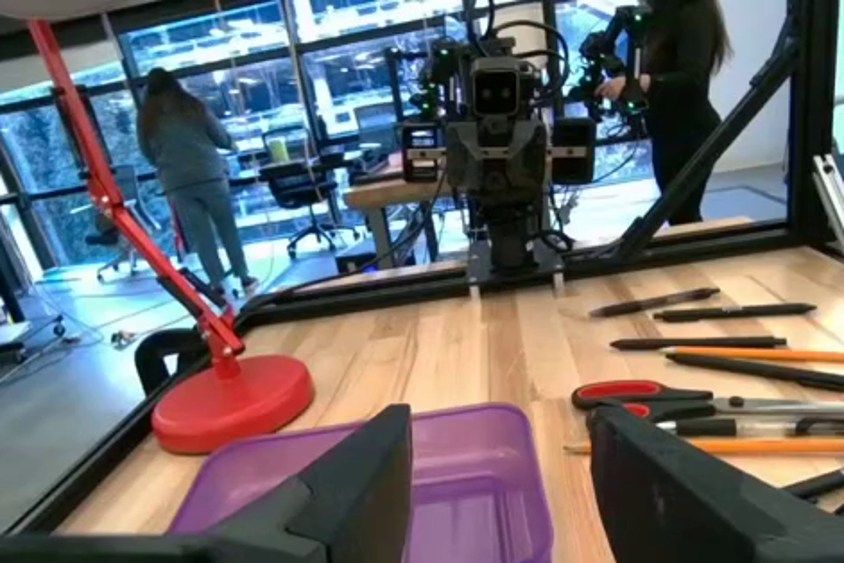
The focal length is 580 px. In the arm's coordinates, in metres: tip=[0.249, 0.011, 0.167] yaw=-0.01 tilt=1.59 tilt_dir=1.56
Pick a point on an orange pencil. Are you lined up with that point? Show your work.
Orange pencil: pixel (737, 352)
Where the gripper would land if it went straight down: below the picture
Gap right in the picture ≈ 0.206 m
Gap up in the picture ≈ 0.361 m
Picture right, in the arm's axes = (cos(yaw), sin(yaw)) = (cos(-0.01), sin(-0.01)) = (1.000, -0.010)
Picture up, in the arm's axes = (-sin(yaw), cos(yaw)) = (0.010, 1.000)
Move = gap right × picture right + gap up × picture up = 0.206 × (1.000, -0.010) + 0.361 × (0.010, 1.000) = (0.210, 0.359) m
Target = tip + move = (0.249, 0.011) + (0.210, 0.359) = (0.459, 0.370) m
Length of the move = √(0.210² + 0.359²) = 0.416 m
Lined up (within 0.02 m)? 0.416 ≥ 0.02, so no
